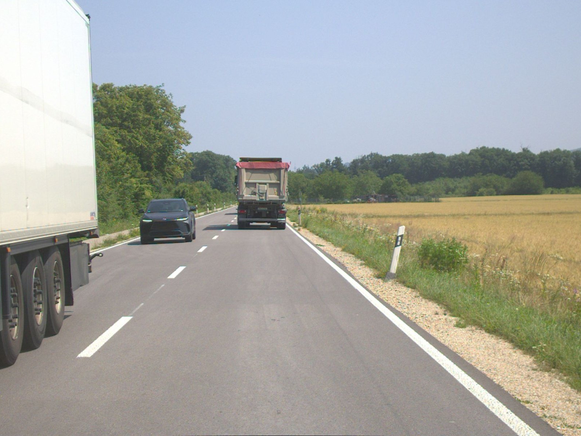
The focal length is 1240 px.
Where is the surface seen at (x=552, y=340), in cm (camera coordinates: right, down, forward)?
(269, 125, 1284)

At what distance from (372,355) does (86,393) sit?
10.9ft

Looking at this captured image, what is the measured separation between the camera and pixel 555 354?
40.5 feet

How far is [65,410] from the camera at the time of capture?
903 centimetres

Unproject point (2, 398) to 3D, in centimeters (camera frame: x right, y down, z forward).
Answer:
(-225, 140, 970)

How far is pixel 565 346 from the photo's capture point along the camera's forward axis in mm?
12292

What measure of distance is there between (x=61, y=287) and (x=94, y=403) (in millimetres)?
4561

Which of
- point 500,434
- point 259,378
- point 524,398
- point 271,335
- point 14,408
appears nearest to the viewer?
point 500,434

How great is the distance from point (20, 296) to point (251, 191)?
50.0 meters

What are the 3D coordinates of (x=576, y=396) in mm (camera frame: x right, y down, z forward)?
(2319, 1440, 10114)

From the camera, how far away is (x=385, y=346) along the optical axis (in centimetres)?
1304

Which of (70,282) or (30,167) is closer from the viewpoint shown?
(30,167)

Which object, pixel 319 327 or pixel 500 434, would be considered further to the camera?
pixel 319 327

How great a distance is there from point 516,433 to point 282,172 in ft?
177

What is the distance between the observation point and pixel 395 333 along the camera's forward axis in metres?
14.2

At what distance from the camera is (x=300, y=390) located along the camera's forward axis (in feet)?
32.9

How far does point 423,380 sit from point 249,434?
113 inches

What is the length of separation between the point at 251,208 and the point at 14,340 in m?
49.7

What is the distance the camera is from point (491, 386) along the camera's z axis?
1022 cm

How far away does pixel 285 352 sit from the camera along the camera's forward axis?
1246 cm

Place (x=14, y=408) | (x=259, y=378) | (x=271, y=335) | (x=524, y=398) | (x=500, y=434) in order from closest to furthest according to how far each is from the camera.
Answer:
(x=500, y=434)
(x=14, y=408)
(x=524, y=398)
(x=259, y=378)
(x=271, y=335)

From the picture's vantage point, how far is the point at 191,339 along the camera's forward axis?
13.5 meters

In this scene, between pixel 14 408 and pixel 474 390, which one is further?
pixel 474 390
